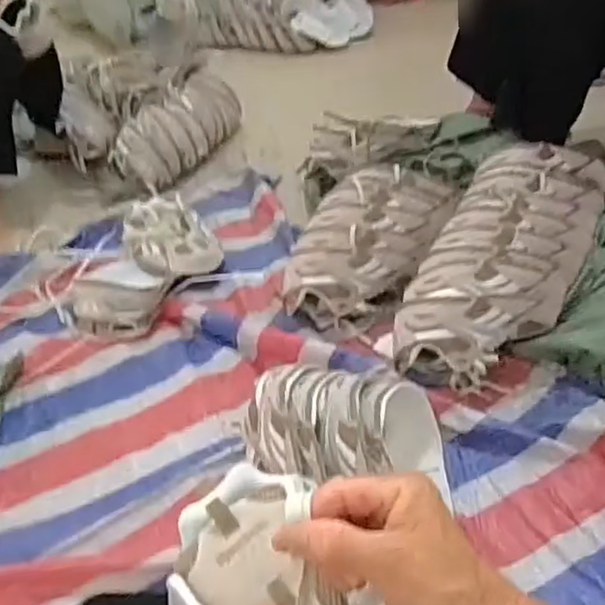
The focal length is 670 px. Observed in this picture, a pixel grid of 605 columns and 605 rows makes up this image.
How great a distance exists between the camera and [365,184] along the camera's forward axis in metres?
1.15

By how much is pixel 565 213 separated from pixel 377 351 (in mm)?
398

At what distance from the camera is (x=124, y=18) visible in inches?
80.89

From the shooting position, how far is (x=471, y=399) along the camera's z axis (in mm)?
995

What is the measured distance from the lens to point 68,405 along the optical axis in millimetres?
1070

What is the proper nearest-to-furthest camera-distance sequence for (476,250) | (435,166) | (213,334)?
(476,250), (213,334), (435,166)

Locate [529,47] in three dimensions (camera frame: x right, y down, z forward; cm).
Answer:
(42.8, -47.7, 125.2)

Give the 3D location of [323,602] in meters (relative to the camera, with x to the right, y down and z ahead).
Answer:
(0.013, 0.179, 0.388)

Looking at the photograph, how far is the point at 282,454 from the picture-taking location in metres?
0.83

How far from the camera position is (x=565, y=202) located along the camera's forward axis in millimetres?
1135

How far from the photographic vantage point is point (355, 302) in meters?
1.09

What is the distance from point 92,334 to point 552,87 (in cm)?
94.5

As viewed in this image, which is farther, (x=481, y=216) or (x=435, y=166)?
(x=435, y=166)

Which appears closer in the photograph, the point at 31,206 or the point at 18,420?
the point at 18,420

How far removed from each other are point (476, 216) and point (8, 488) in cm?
82.0

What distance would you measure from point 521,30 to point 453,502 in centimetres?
89.5

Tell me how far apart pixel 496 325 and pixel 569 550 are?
1.037 ft

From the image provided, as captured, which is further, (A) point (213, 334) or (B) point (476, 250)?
(A) point (213, 334)

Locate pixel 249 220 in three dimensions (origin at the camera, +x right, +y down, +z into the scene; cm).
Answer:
(-10.7, -16.6, 138.4)

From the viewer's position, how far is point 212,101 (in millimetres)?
1588

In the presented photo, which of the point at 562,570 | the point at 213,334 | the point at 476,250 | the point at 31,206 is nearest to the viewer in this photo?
the point at 562,570

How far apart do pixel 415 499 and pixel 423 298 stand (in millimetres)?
691

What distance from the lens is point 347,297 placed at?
1.09 metres
